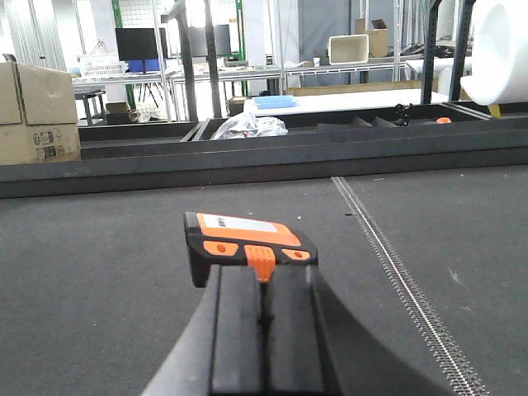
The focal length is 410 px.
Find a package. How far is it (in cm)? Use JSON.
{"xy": [244, 125], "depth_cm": 159.6}
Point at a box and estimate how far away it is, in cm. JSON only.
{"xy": [39, 132], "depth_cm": 94.8}
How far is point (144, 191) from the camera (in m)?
0.906
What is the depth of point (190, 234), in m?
0.272
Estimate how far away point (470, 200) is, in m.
0.748
